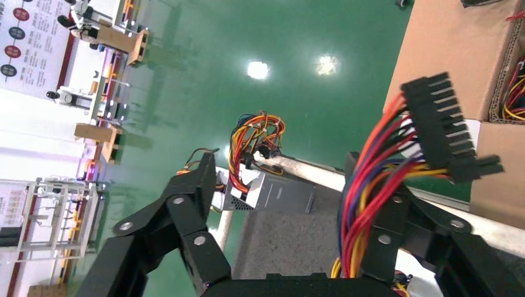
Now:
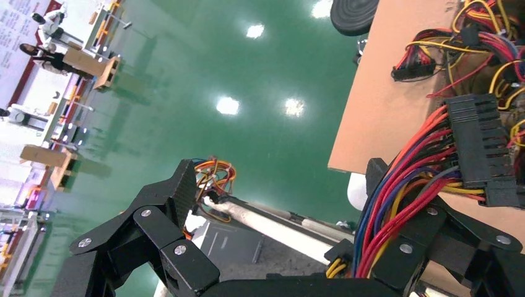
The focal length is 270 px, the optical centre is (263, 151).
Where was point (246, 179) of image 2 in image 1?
[286, 140]
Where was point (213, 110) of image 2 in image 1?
[244, 75]
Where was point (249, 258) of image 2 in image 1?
[302, 209]
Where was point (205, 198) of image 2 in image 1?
[255, 154]
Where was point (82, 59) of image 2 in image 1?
[114, 36]
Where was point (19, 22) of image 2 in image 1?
[53, 5]
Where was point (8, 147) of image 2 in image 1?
[63, 127]
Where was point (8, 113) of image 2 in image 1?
[58, 95]
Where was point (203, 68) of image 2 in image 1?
[231, 32]
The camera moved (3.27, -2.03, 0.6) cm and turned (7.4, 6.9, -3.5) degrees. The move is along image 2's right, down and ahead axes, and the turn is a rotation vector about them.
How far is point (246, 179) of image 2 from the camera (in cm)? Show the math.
Same point in image 1: (286, 140)
Lens distortion: small
Corrected for the turn = (286, 140) rotated by (-7.4, -6.9, 3.5) degrees = (253, 175)
Parallax in x = 253 - 246 = 7 px, too small to triangulate
Estimated depth ≈ 188.3 cm
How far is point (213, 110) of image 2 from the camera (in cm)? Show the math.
Same point in image 1: (244, 75)
Lens distortion: small
Corrected for the turn = (244, 75) rotated by (-7.4, -6.9, 3.5) degrees = (215, 109)
Parallax in x = 215 - 213 = 2 px, too small to triangulate
Estimated depth ≈ 241.6 cm
